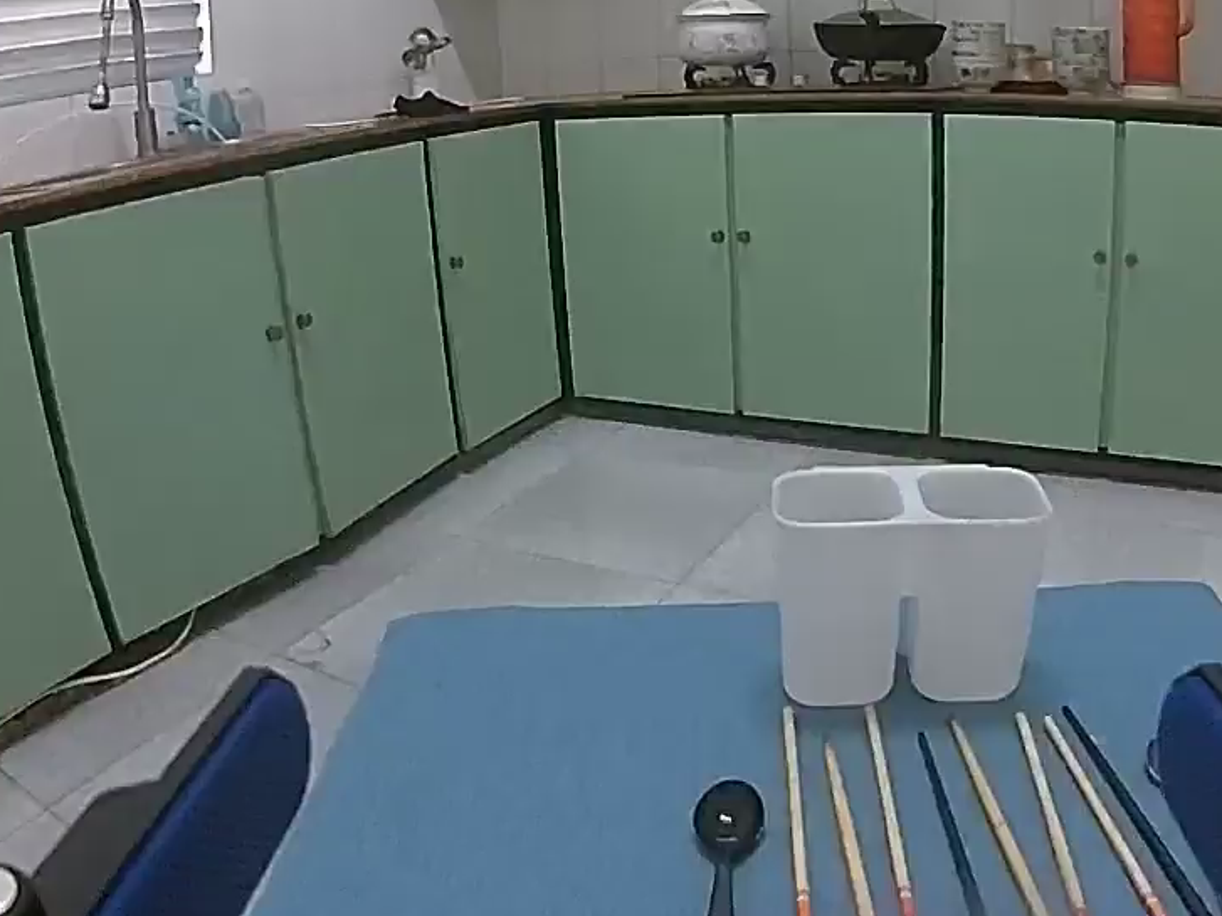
### Between saying the white two-compartment holder at [930, 557] is on the photo's right and saying it is on the photo's left, which is accurate, the first or the second?
the first

### Scanning this image left to right, as in English, would you reach the white two-compartment holder at [930, 557] before or after the centre?
after

